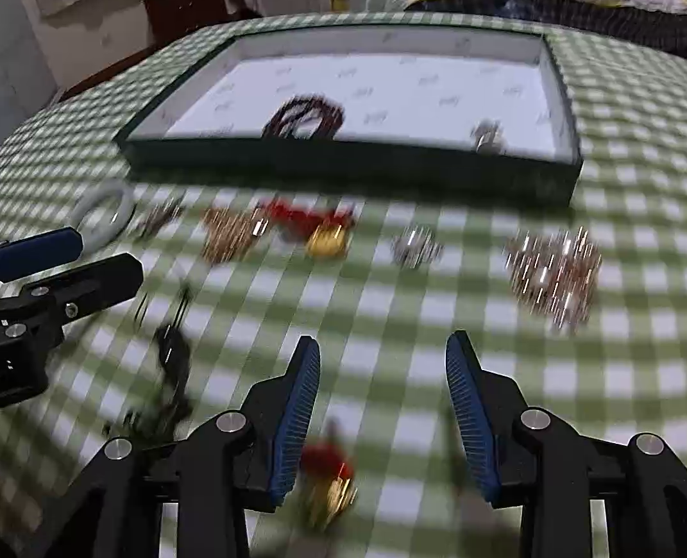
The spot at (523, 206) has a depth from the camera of 202mm.
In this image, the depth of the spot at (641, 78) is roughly 286mm.
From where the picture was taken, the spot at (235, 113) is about 314mm away.
